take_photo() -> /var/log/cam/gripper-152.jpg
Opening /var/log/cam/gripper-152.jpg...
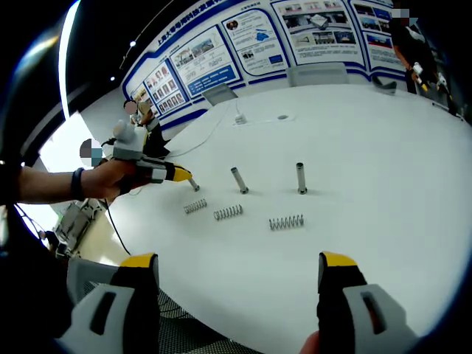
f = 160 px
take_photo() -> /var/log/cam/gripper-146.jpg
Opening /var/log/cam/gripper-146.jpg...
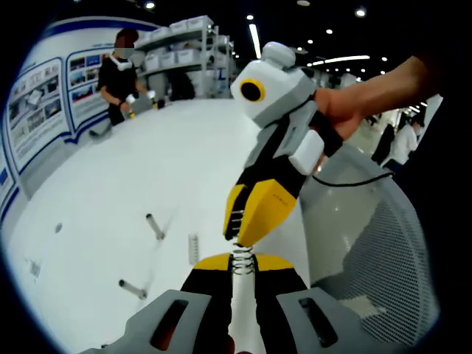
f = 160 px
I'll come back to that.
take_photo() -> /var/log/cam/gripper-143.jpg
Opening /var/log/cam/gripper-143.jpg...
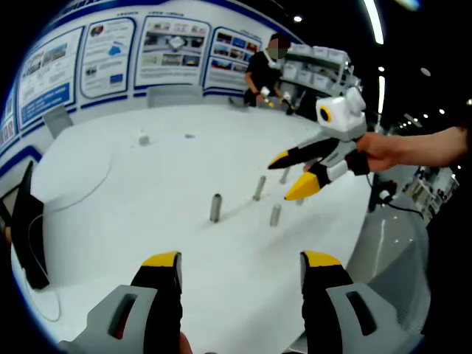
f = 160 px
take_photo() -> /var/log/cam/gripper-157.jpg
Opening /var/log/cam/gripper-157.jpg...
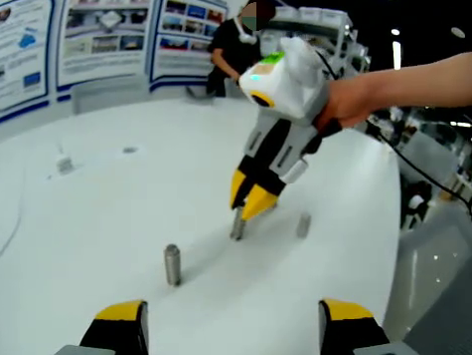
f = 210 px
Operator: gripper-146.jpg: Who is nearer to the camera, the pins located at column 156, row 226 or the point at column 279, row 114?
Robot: point at column 279, row 114
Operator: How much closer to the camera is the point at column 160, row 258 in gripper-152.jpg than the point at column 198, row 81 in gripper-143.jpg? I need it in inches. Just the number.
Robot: 65.7
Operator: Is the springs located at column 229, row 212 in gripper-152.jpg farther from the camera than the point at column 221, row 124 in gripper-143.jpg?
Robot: No.
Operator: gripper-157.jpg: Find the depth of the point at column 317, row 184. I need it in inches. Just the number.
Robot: 18.9
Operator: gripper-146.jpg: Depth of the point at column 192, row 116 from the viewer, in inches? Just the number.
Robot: 34.0
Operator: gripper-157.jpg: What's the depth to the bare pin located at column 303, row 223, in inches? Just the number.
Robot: 12.7
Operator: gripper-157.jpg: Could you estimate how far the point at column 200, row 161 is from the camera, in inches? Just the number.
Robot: 18.4
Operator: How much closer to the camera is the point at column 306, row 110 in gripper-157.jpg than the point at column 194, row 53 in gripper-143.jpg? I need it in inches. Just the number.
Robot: 54.3
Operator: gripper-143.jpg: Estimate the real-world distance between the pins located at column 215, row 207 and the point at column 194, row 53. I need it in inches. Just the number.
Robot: 90.6
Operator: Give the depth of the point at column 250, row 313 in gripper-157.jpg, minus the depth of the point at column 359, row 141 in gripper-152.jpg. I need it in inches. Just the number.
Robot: -3.7
